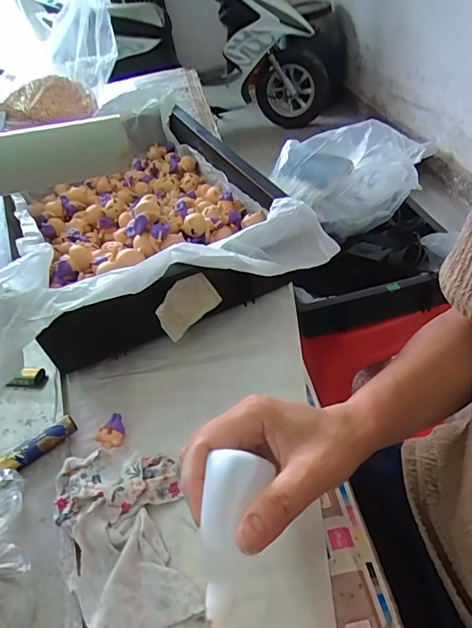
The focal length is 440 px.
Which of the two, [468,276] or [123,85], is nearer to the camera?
[468,276]

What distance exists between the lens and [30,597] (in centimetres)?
30.8

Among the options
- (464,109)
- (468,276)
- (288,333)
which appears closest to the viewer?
(468,276)

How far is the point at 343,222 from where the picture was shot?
821 mm

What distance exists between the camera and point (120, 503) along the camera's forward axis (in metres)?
0.345

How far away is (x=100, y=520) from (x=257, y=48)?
7.592ft

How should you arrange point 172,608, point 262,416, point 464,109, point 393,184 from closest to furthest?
point 262,416 < point 172,608 < point 393,184 < point 464,109

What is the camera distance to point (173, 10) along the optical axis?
205.9cm

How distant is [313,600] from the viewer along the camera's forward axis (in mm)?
296

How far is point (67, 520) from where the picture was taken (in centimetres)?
34.1

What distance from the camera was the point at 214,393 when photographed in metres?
0.425

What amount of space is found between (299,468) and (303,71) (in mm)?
2437

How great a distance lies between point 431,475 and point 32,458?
0.353 meters

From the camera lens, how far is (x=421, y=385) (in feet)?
1.113

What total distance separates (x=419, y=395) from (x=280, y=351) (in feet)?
0.489

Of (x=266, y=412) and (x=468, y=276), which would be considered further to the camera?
(x=468, y=276)

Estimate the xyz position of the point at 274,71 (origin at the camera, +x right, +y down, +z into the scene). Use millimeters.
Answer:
(195, -1231, 2252)

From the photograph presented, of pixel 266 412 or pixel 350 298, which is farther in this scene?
pixel 350 298

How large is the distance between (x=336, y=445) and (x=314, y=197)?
1.976 feet

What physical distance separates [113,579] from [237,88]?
2.418 meters

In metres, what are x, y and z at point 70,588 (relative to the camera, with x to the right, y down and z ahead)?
(-0.116, 0.192, 0.310)

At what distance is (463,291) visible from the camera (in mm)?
356

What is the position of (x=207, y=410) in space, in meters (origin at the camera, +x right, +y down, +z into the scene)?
(-0.027, 0.090, 0.414)
